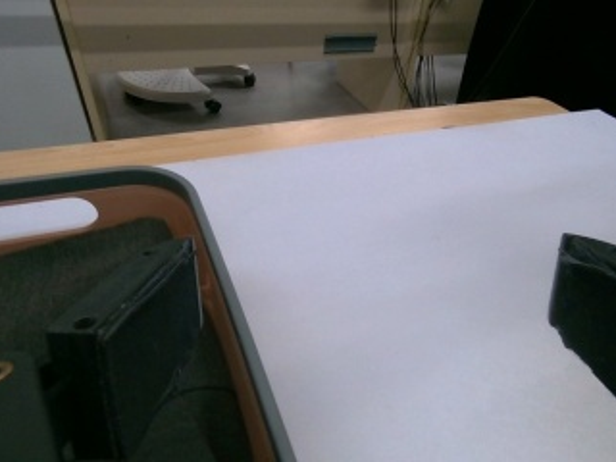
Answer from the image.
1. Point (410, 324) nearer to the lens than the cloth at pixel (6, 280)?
No.
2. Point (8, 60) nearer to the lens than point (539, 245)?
No.
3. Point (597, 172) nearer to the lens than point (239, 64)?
Yes.
